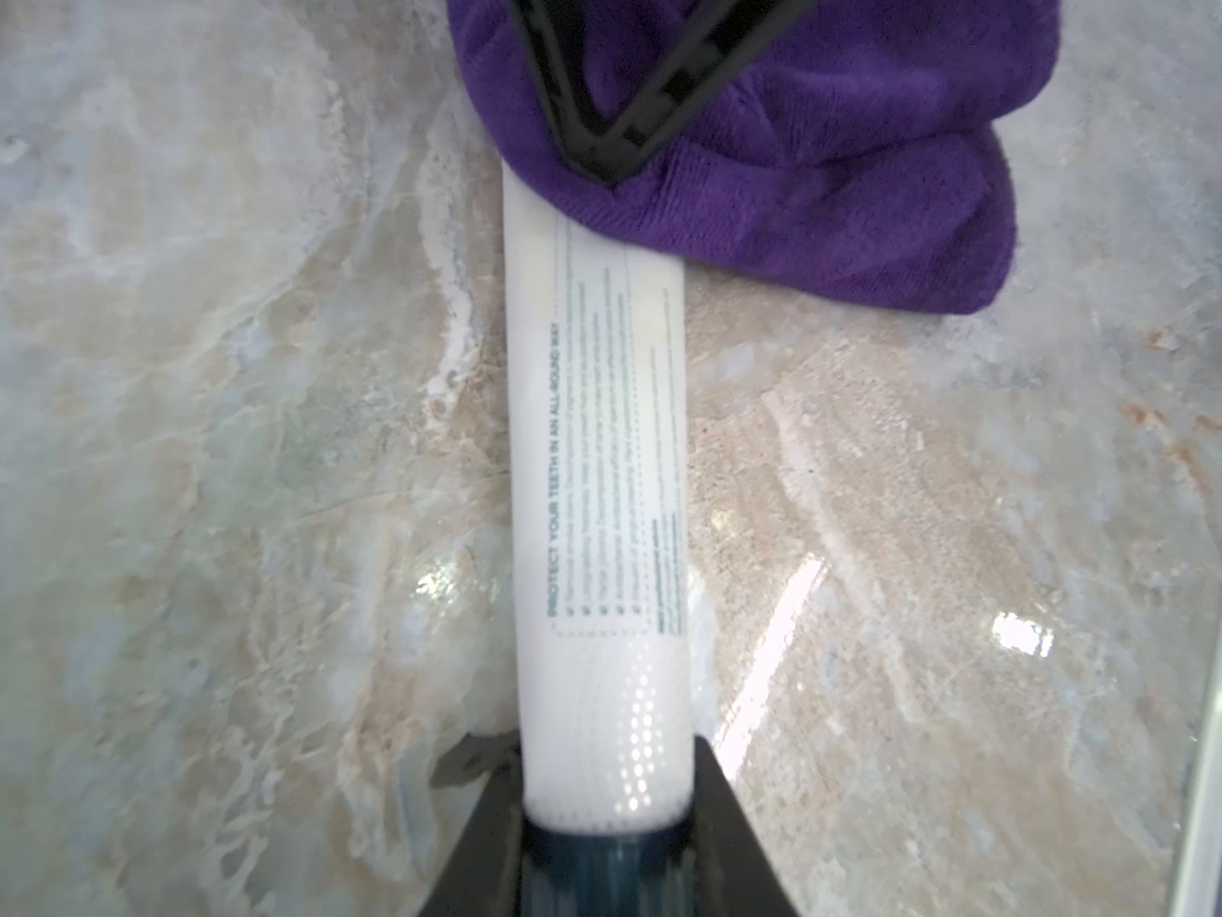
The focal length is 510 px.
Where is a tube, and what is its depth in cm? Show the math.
Position in the image: (599, 477)
Edge pixels: (592, 232), (611, 834)
Size in the image = √((611 − 592)² + (834 − 232)²) = 602 px
Real size ≈ 10.5 cm
Distance from the camera = focal length × real size ÷ size in the image = 510 × 10.5 ÷ 602 = 8.9 cm
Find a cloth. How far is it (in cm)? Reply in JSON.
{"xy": [798, 160], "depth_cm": 12.4}
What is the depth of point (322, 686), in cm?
9.6
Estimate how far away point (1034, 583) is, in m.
0.130
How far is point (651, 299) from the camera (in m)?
0.110
